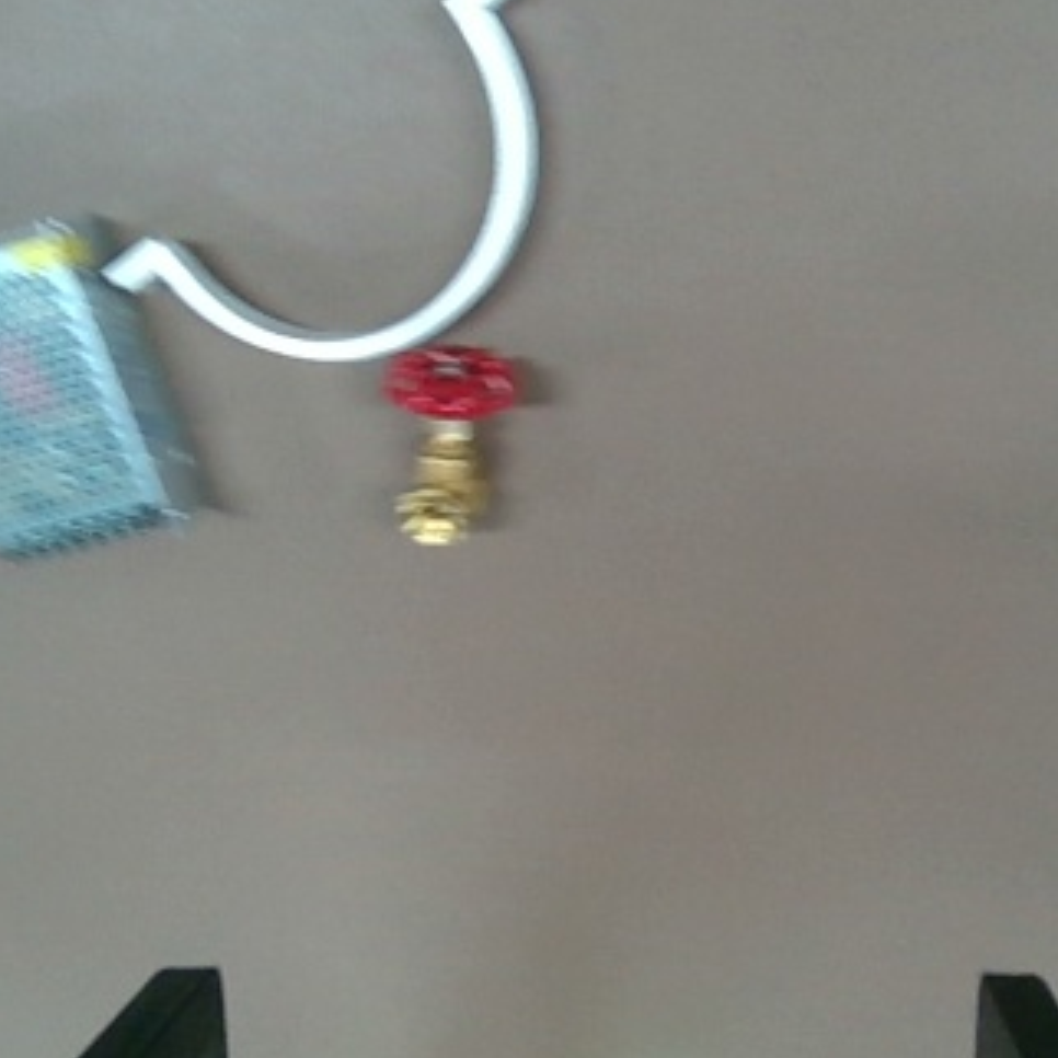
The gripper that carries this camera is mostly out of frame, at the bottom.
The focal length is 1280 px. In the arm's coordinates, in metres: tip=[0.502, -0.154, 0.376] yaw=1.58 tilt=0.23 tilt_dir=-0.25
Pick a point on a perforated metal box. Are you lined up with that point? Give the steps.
Perforated metal box: at (8, 366)
Spot straight below the gripper: (709, 427)
Gap right in the image ~ -0.275 m
Gap up in the image ~ 0.035 m
Image right, in the arm's axes = (cos(yaw), sin(yaw)) = (cos(1.58), sin(1.58)) = (-0.009, 1.000)
Image up, in the arm's axes = (-sin(yaw), cos(yaw)) = (-1.000, -0.009)
Move = gap right * image right + gap up * image up = -0.275 * (-0.009, 1.000) + 0.035 * (-1.000, -0.009) = (-0.033, -0.275) m
Goal = tip + move = (0.502, -0.154) + (-0.033, -0.275) = (0.469, -0.429) m
Distance to move = sqrt((-0.033)**2 + (-0.275)**2) = 0.277 m
Lined up (within 0.02 m)? 0.277 >= 0.02, so no
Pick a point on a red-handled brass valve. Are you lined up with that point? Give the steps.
Red-handled brass valve: at (455, 389)
Spot straight below the gripper: (709, 427)
Gap right in the image ~ -0.096 m
Gap up in the image ~ 0.024 m
Image right, in the arm's axes = (cos(yaw), sin(yaw)) = (cos(1.58), sin(1.58)) = (-0.009, 1.000)
Image up, in the arm's axes = (-sin(yaw), cos(yaw)) = (-1.000, -0.009)
Move = gap right * image right + gap up * image up = -0.096 * (-0.009, 1.000) + 0.024 * (-1.000, -0.009) = (-0.023, -0.096) m
Goal = tip + move = (0.502, -0.154) + (-0.023, -0.096) = (0.479, -0.250) m
Distance to move = sqrt((-0.023)**2 + (-0.096)**2) = 0.099 m
Lined up (within 0.02 m)? 0.099 >= 0.02, so no
